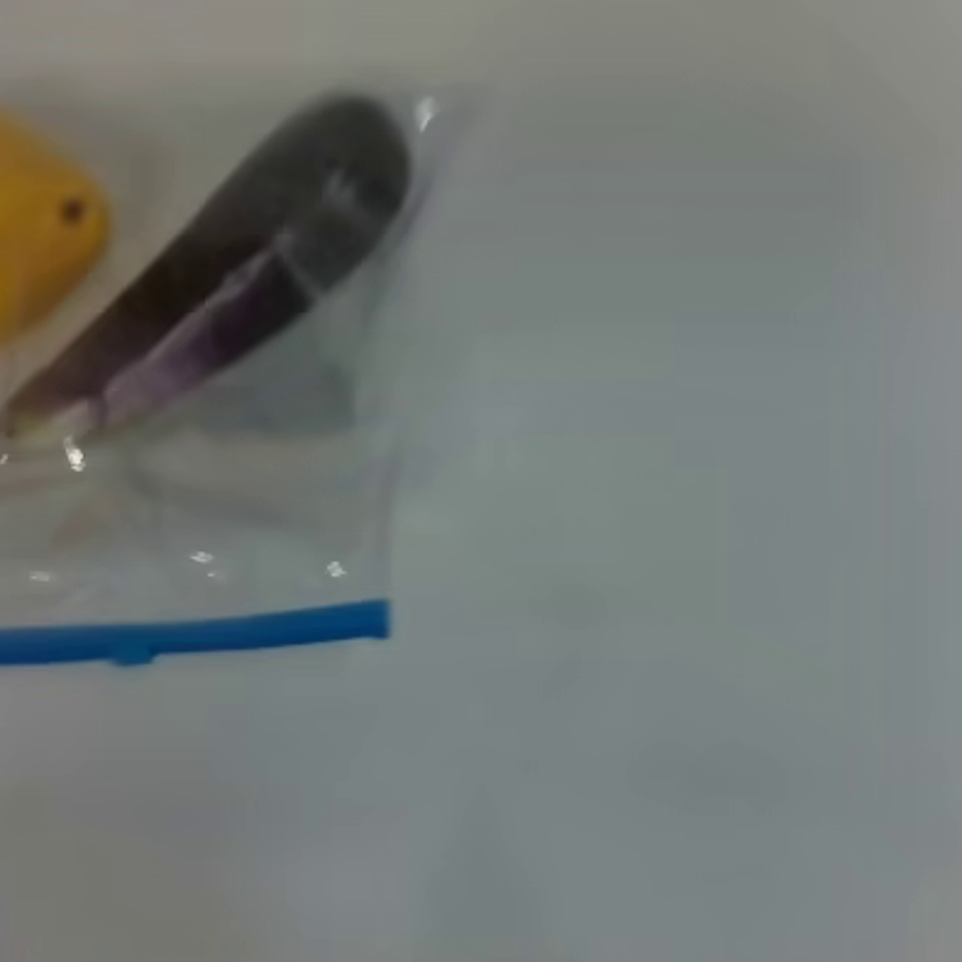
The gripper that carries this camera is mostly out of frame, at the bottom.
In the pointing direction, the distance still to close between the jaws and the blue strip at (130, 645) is 32 cm.
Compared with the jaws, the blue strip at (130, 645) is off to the left.
